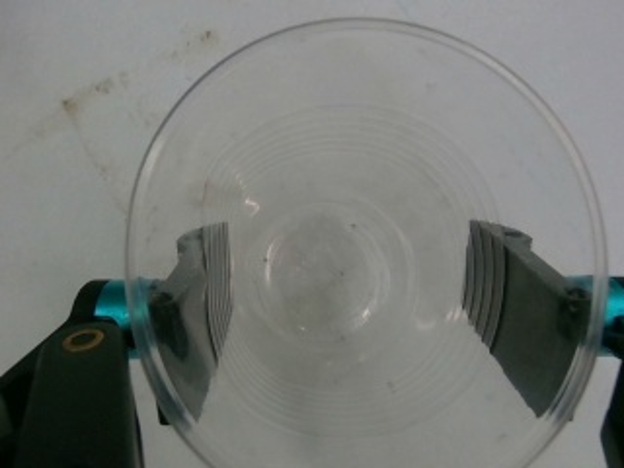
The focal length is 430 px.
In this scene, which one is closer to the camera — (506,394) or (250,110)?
(506,394)

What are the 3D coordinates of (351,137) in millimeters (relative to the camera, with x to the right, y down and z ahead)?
(17, -42, 183)

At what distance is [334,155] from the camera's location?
181mm

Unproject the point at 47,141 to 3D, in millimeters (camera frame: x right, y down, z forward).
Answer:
(-113, -40, 179)

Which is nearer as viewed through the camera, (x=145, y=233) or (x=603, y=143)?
(x=145, y=233)

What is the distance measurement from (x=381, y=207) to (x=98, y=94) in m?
0.134

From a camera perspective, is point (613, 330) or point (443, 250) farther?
point (443, 250)

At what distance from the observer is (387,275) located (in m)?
0.172

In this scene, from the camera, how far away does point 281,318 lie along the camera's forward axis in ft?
0.545

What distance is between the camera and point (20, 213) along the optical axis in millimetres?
171

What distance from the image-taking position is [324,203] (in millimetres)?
177

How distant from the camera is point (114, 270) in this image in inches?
6.59

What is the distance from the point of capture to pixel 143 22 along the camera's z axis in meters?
0.195

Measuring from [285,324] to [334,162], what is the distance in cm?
7.0

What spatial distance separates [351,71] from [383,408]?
14.4 centimetres

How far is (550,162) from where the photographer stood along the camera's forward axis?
189 millimetres

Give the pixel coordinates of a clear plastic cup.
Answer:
(367,242)

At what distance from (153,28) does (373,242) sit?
14.2 centimetres
